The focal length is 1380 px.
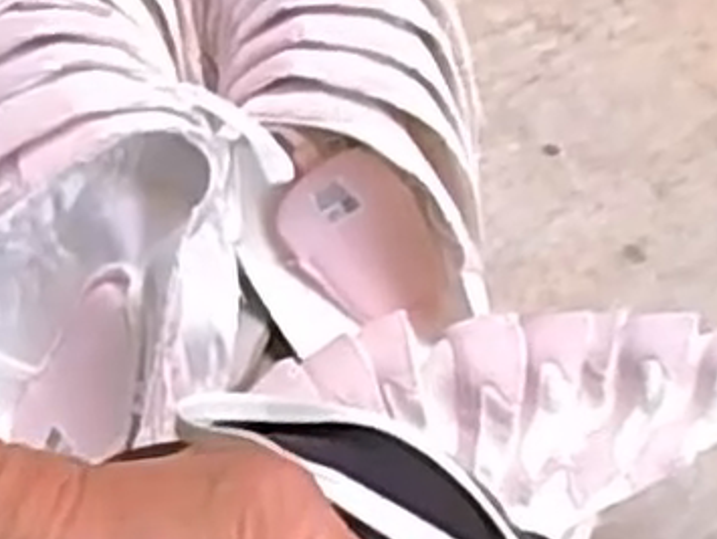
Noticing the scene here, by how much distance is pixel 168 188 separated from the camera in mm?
622

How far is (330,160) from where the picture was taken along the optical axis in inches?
33.08

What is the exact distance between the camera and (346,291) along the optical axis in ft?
2.839

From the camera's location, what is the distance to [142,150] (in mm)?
611

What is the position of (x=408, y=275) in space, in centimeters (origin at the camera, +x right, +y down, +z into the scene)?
(3.0, 0.3, 85.3)

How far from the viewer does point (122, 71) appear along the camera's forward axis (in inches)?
31.16

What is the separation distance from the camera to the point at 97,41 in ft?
2.636

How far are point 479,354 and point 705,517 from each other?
22.1 cm

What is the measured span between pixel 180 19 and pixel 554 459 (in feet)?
1.288

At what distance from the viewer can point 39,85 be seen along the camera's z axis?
2.568 ft

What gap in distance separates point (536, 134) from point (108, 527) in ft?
2.447

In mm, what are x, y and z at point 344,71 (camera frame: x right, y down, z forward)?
(-9, -118, 820)

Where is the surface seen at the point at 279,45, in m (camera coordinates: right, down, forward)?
(-0.047, -0.136, 0.827)

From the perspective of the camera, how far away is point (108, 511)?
10.95 inches

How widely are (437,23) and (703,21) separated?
0.284 metres

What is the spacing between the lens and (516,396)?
687 mm

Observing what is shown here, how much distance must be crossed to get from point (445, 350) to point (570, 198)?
0.270 metres
